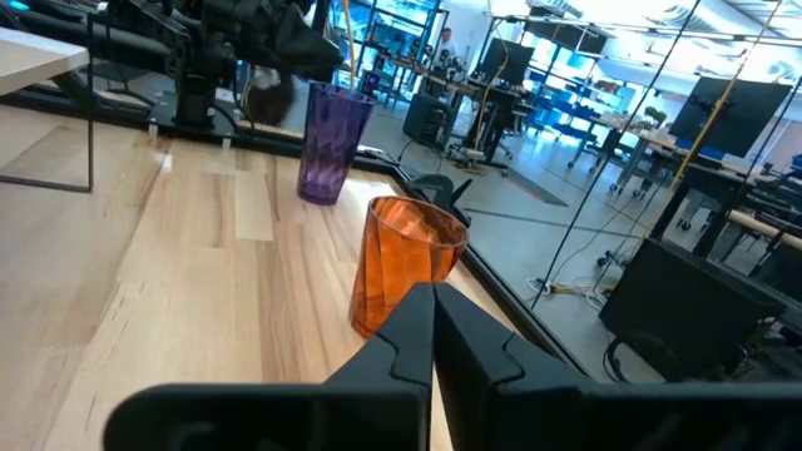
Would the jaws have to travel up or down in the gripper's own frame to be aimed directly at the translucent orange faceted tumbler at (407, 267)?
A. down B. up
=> A
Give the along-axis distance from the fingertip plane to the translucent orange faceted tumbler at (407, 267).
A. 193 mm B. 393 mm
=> A
